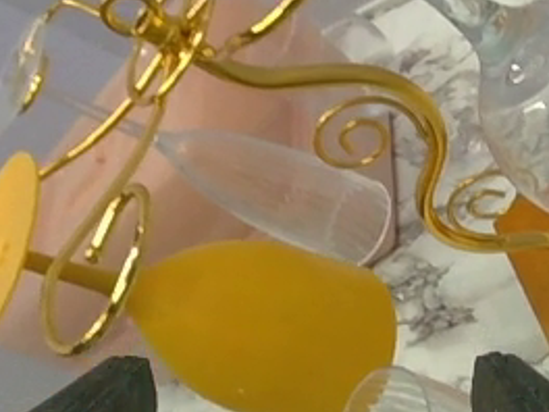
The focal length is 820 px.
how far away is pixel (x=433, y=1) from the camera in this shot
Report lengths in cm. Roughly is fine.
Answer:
Pixel (x=433, y=1) sits about 24 cm away.
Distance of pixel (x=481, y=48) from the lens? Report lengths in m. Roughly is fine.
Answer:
The depth is 0.25 m.
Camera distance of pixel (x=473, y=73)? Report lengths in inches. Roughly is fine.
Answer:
Somewhere near 27 in.
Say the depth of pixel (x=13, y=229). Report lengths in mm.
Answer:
Pixel (x=13, y=229) sits about 308 mm away.
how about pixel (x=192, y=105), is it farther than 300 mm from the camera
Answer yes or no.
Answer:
yes
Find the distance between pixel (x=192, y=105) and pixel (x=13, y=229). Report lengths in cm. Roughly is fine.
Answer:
Around 31 cm, point to point.
